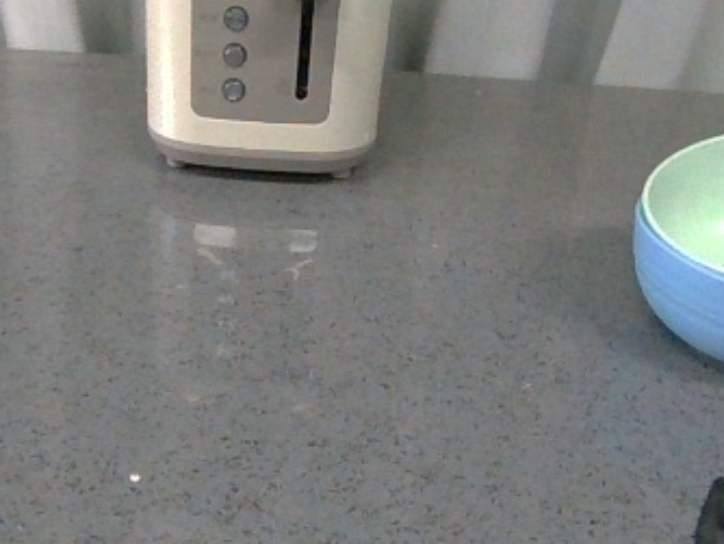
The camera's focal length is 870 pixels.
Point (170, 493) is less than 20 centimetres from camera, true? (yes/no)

No

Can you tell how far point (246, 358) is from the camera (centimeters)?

Roughly 39 centimetres from the viewpoint.

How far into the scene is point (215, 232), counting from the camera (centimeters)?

Roughly 50 centimetres from the viewpoint.

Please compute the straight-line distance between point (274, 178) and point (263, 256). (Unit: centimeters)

My estimate is 11 centimetres.

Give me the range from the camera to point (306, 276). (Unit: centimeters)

Depth: 46 centimetres.

